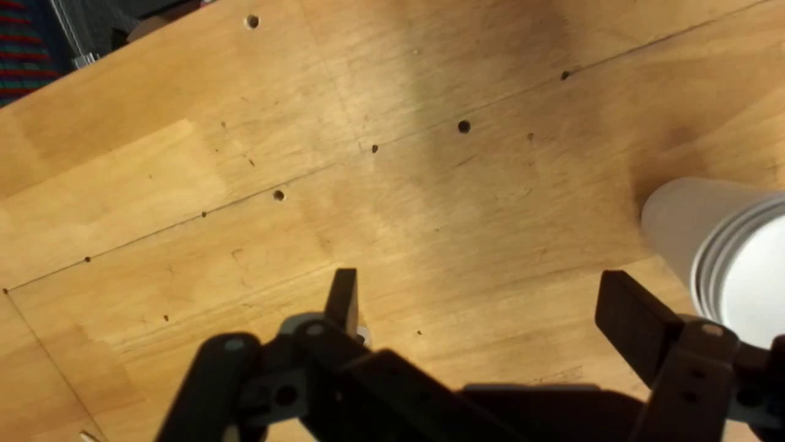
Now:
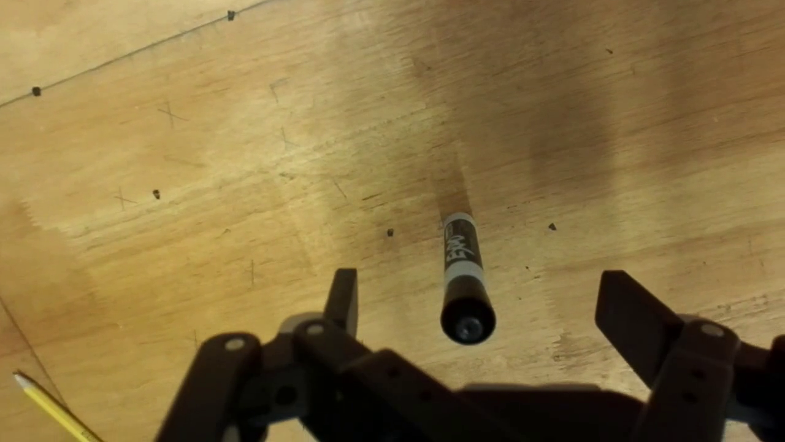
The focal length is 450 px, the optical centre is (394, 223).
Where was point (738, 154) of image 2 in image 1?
[525, 287]
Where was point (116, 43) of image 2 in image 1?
[135, 231]
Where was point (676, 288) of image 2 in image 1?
[503, 367]
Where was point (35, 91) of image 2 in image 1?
[87, 259]
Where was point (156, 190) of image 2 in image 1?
[165, 315]
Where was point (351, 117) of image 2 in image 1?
[283, 270]
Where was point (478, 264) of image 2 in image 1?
hidden
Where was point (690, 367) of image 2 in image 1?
on the gripper
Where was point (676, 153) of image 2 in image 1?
[487, 287]
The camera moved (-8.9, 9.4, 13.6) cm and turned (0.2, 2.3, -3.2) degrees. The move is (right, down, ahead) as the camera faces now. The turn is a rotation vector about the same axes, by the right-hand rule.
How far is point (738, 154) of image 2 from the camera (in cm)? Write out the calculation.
In image 1: (525, 287)
Lens distortion: small
Without the rotation = (525, 287) rotated by (-0.2, -2.3, 3.2) degrees = (502, 295)
Parallax in x = 502 - 738 = -236 px
Pixels from centre = 502 - 394 = 108 px
Depth = (focal length * move right - pixels from centre * move ahead) / parallax = (450 * (-8.9) - 108 * 13.6) / (-236) = (-4005 - 1468.8) / (-236) = -5473.8 / (-236) = 23.2 cm
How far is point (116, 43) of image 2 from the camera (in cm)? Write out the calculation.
In image 1: (135, 231)
Lens distortion: small
Without the rotation = (135, 231) rotated by (-0.2, -2.3, 3.2) degrees = (110, 217)
Parallax in y = 217 - 43 = 174 px
Pixels from centre = 217 - 223 = -6 px
Depth = (focal length * move down - pixels from centre * move ahead) / parallax = (450 * 9.4 - (-6) * 13.6) / 174 = (4230 - (-81.6)) / 174 = 4311.6 / 174 = 24.8 cm
